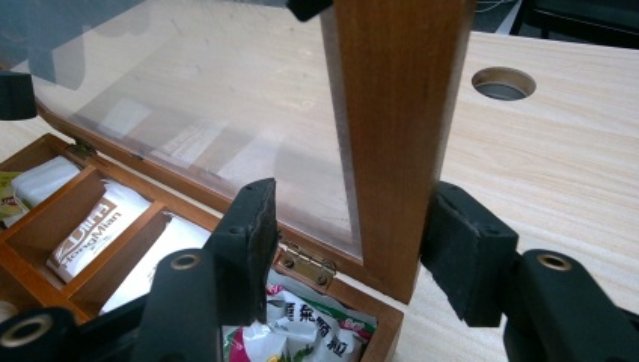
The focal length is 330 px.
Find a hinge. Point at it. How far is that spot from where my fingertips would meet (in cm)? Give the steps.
Where the fingertips would meet: at (344, 199), depth ~ 11.2 cm
Hinge: at (302, 264), depth ~ 13.6 cm
Ahead = object depth - fingertip depth = 13.6 - 11.2 = 2.4 cm
Right of the fingertips ~ -1.6 cm
Down from the fingertips ~ 2.8 cm
Total distance = sqrt(ahead**2 + right**2 + down**2) = sqrt(2.4**2 + (-1.6)**2 + 2.8**2) = 4.0 cm
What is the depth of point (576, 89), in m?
0.262
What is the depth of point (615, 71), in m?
0.270
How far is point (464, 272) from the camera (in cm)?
7.5
